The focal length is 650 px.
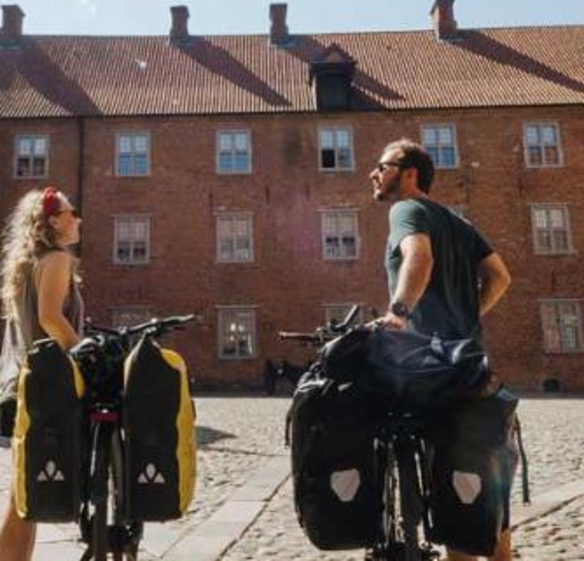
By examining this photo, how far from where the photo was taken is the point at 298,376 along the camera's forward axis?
9.41 feet

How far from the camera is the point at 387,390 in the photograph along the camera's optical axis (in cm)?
228

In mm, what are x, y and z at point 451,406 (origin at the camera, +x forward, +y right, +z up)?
(2352, 540, -431)

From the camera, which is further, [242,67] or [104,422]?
[242,67]

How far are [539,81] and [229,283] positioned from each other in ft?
44.6

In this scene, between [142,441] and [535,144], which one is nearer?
[142,441]

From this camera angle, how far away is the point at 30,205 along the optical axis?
297 cm

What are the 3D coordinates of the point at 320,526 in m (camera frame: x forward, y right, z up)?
(2.27, 0.09, -0.83)

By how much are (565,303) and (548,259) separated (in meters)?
1.53

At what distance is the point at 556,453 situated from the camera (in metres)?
8.54

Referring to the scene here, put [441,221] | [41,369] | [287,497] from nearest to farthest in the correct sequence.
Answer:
[41,369] < [441,221] < [287,497]

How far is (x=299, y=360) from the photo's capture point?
2229 cm

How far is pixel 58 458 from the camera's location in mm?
2280

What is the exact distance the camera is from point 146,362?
94.0 inches

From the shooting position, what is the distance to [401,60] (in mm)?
26108

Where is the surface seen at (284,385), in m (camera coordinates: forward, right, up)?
(22.42, -0.33, -3.55)

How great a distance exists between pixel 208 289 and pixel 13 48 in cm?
1364

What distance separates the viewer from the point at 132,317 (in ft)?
70.7

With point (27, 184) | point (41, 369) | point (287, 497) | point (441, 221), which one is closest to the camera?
point (41, 369)

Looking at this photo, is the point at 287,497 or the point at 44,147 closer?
the point at 287,497

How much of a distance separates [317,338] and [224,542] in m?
2.07

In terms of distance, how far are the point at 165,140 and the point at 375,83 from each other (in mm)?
8173

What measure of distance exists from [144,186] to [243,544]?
19.5 m
